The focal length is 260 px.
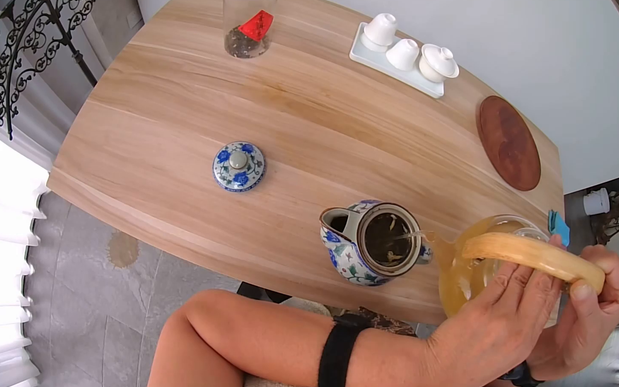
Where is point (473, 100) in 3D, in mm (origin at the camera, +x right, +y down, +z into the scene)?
(381, -227, 501)

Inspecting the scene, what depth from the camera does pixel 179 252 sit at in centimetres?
31.0

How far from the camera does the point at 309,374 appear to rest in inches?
6.22

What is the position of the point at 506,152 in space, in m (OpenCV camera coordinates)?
(0.442, -0.099, 0.462)

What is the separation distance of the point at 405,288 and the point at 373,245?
0.391ft

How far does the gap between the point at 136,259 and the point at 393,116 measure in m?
1.06

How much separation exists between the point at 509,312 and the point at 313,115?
1.201ft

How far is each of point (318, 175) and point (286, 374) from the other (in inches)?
10.62

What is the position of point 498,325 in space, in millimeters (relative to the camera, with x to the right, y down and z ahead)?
(124, 88, 124)

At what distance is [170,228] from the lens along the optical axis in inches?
12.49

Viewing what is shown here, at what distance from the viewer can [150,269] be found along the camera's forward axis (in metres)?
0.91

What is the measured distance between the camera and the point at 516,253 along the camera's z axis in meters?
0.12

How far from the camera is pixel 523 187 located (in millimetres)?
446

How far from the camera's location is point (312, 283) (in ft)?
1.11

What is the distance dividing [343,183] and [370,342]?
25.1 centimetres

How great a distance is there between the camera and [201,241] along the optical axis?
322 millimetres

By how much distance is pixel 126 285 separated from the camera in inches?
33.60

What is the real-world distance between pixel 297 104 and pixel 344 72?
0.383ft
